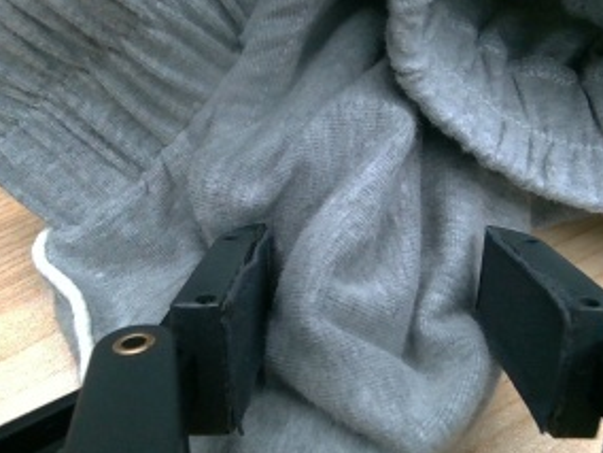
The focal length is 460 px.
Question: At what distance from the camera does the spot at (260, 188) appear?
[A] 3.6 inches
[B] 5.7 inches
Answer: A

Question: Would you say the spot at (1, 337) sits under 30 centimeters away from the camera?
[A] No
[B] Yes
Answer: B

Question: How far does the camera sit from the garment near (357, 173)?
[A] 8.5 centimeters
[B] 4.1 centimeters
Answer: A

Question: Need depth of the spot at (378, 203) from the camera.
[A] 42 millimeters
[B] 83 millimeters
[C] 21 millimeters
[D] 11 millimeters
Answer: B

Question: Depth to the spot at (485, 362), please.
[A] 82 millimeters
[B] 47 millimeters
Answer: A

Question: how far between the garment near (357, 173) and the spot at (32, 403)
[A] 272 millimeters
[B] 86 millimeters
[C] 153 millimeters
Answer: B

